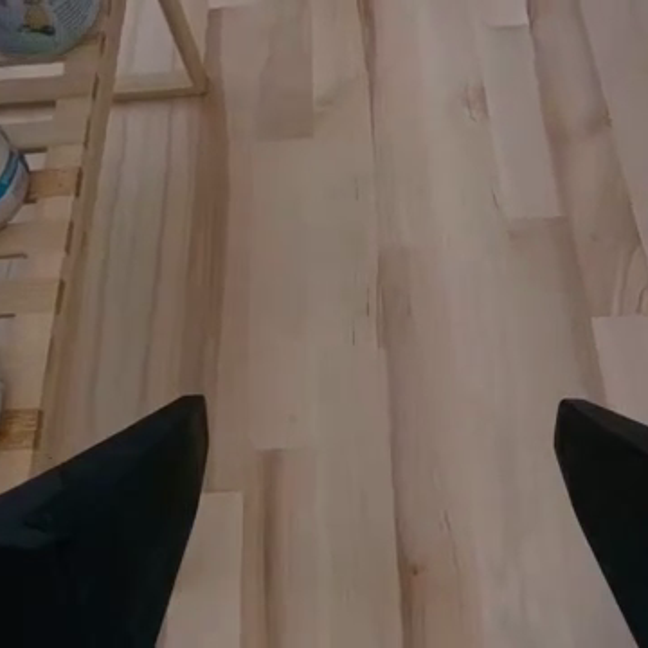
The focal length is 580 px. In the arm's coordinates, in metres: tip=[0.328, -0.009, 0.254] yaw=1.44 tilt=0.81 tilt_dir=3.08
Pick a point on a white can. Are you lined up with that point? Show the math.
White can: at (35, 27)
Where the gripper would land if lowered vertically: (396, 558)
Error right in the picture ≈ -0.156 m
Error up in the picture ≈ 0.211 m
Picture right, in the arm's axes = (cos(yaw), sin(yaw)) = (cos(1.44), sin(1.44)) = (0.130, 0.991)
Picture up, in the arm's axes = (-sin(yaw), cos(yaw)) = (-0.991, 0.130)
Move = error right * picture right + error up * picture up = -0.156 * (0.130, 0.991) + 0.211 * (-0.991, 0.130) = (-0.229, -0.127) m
New position = tip + move = (0.328, -0.009) + (-0.229, -0.127) = (0.099, -0.136) m
Length of the move = sqrt((-0.229)^2 + (-0.127)^2) = 0.262 m
Lined up (within 0.02 m)? 0.262 >= 0.02, so no
